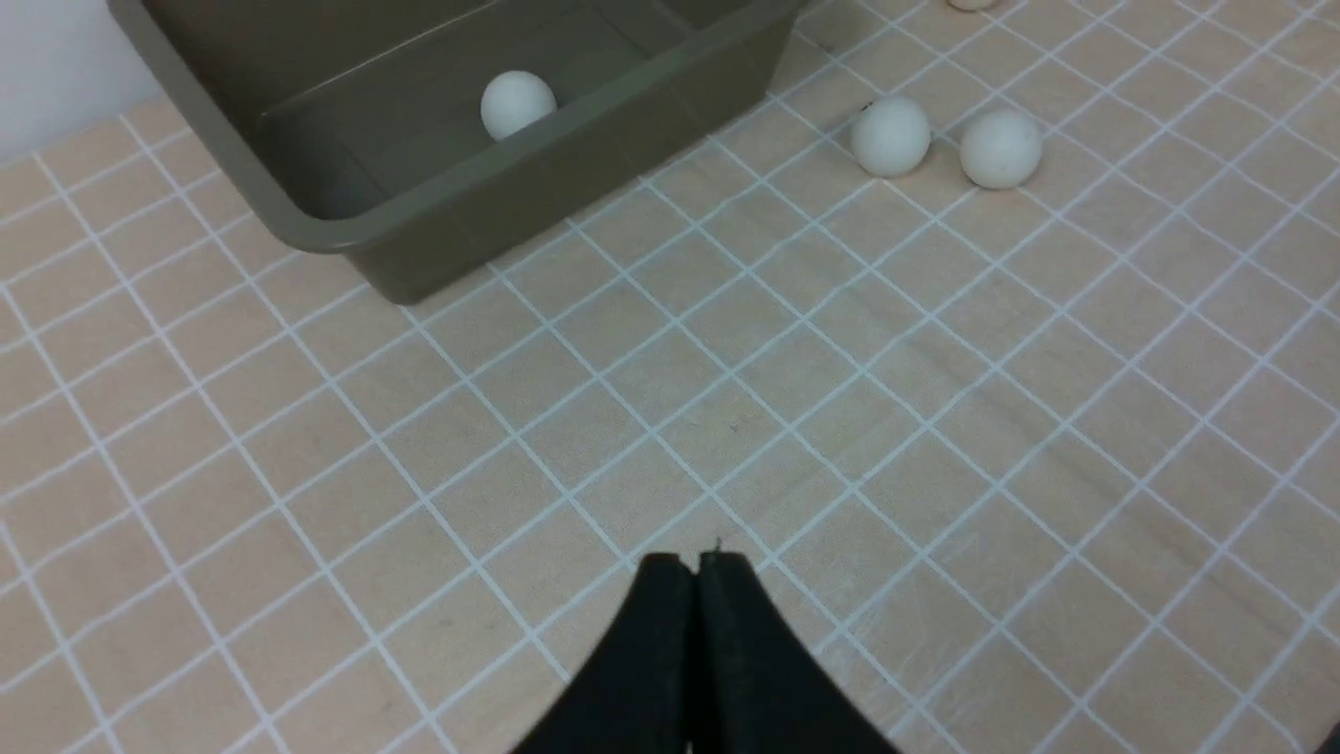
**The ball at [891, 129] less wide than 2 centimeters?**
No

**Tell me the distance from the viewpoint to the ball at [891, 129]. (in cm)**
Approx. 47.6 centimeters

